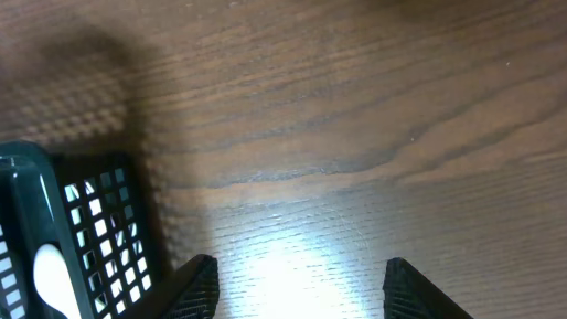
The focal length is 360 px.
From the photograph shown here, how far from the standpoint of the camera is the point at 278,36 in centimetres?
22.4

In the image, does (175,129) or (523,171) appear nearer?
(523,171)

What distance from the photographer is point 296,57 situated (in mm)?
224

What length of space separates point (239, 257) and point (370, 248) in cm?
9.0

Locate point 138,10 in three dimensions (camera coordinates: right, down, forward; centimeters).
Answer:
(-9.6, -9.8, 23.8)

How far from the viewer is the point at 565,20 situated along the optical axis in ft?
0.632

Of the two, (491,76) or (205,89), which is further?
(205,89)

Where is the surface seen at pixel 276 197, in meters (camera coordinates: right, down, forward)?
(-0.004, 0.025, 0.242)

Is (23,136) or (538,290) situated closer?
(538,290)

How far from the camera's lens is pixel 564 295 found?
0.713 feet

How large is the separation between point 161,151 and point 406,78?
6.66 inches

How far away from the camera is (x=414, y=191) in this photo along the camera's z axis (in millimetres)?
224

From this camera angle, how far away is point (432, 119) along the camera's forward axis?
0.705 feet

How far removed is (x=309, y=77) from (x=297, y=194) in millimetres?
76

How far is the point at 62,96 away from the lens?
10.17 inches

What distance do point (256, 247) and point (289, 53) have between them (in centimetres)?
13.2

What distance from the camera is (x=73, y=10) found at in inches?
9.69
